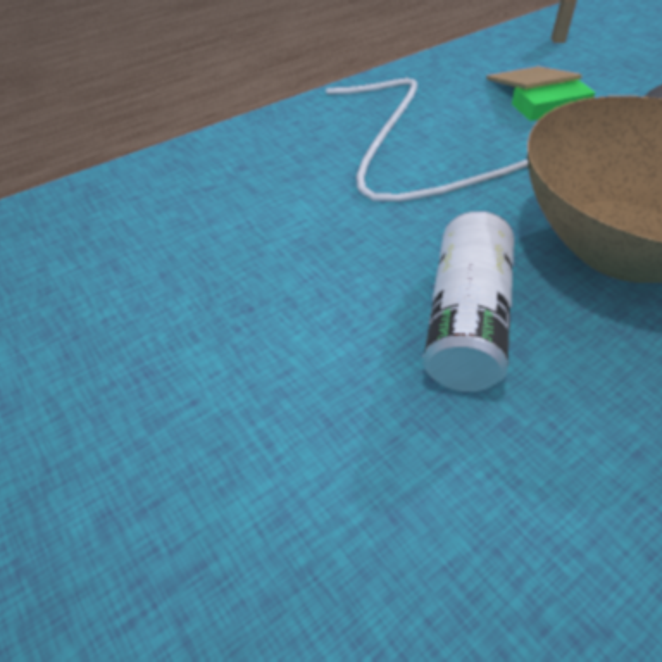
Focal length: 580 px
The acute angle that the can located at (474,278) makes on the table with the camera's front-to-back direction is 14°.
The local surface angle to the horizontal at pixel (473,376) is 90°.
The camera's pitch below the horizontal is 49°.
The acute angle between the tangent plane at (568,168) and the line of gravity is 38°.
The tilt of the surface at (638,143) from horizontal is 58°.
